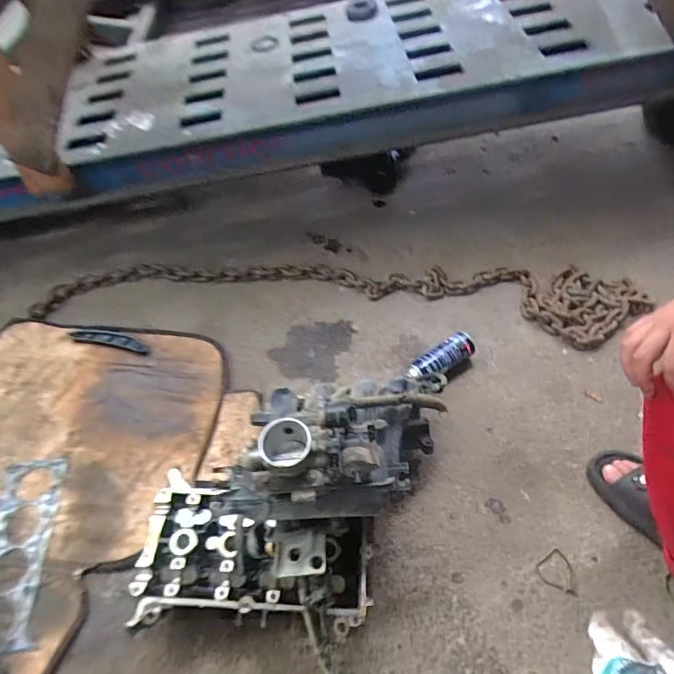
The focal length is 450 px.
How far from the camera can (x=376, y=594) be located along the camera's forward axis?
75.3 cm

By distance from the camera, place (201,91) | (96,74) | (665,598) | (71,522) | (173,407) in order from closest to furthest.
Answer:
1. (665,598)
2. (71,522)
3. (173,407)
4. (201,91)
5. (96,74)

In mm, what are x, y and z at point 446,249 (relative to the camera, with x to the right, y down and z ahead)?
(311, -250, 1271)

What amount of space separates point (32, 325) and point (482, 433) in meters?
1.102

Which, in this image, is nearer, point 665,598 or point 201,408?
point 665,598

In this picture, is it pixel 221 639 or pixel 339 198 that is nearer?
pixel 221 639

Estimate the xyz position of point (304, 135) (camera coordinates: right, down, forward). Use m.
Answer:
(-0.077, -0.481, 1.067)

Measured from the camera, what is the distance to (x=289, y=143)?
1.084 meters

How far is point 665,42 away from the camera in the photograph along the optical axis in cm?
96.8

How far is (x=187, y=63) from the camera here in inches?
62.59

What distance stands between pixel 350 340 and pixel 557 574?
60.2cm

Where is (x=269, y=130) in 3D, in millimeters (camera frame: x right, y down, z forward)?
(-161, -489, 1061)

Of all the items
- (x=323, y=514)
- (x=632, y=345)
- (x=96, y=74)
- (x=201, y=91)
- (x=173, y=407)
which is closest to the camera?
(x=632, y=345)

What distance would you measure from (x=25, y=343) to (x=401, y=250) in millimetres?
992

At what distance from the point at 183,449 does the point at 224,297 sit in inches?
16.84

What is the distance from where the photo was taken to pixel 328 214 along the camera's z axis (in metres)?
1.397

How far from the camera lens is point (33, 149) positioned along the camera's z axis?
101.8 cm

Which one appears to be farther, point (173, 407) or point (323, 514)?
point (173, 407)

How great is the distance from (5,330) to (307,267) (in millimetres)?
762

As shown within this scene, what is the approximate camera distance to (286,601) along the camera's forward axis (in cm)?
64.3

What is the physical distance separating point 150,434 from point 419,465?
1.814 ft

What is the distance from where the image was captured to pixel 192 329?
1101 mm

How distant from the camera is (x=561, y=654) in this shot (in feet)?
2.254
